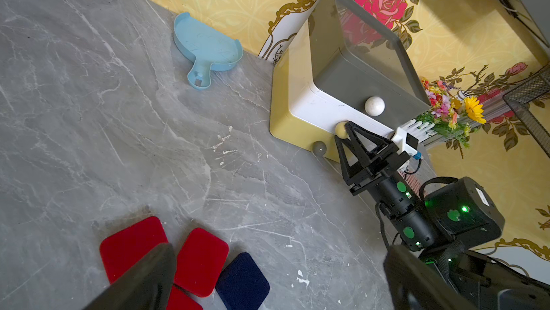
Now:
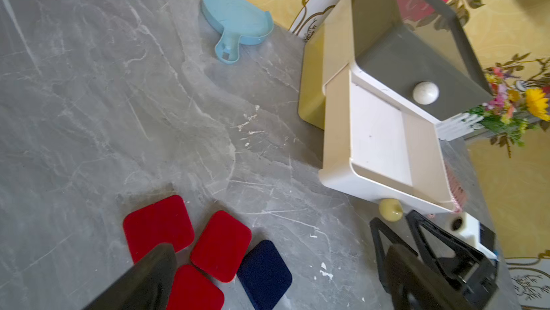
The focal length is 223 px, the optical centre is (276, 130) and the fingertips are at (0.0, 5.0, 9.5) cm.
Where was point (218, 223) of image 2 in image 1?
[195, 240]
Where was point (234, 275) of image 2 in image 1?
[213, 289]
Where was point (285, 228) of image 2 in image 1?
[262, 240]
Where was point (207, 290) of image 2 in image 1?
[187, 306]
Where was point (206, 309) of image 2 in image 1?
out of view
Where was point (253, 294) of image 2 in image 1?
[232, 307]
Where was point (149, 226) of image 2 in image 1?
[126, 248]
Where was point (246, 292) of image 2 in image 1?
[225, 305]
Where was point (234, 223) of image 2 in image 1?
[212, 239]
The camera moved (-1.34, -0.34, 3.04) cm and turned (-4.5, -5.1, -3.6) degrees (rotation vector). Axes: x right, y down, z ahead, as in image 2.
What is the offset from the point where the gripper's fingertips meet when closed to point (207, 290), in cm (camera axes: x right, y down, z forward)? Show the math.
Match in image 1: (187, 306)
Lens distortion: small, but non-square pixels can throw off triangulation
Depth by eye: about 22.9 cm
Right of the camera: about -7.0 cm
Down from the camera: about 15.4 cm
From the fingertips = (right, down, depth) - fingertips = (-7.0, 15.4, 22.9) - (0.0, 5.0, 9.5) = (-7.0, 10.4, 13.4) cm
If I closed now, would that point be between the fingertips? no
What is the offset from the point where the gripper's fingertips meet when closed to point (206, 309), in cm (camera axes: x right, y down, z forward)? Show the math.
Match in image 1: out of view, so can't triangulate
Depth by eye: about 22.2 cm
Right of the camera: about -7.0 cm
Down from the camera: about 16.7 cm
From the fingertips = (right, down, depth) - fingertips = (-7.0, 16.7, 22.2) - (0.0, 5.0, 9.5) = (-7.0, 11.7, 12.7) cm
If I closed now, would that point be between the fingertips? no
